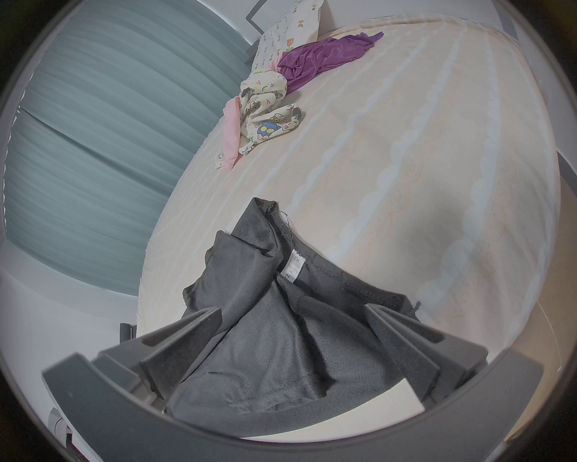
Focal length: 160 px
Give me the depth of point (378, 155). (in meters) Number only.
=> 0.128
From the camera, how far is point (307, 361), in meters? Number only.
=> 0.092
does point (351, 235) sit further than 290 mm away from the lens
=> No.
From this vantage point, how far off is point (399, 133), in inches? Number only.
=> 4.7
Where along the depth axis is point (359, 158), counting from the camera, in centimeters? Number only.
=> 14.1
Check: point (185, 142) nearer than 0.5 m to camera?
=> No.
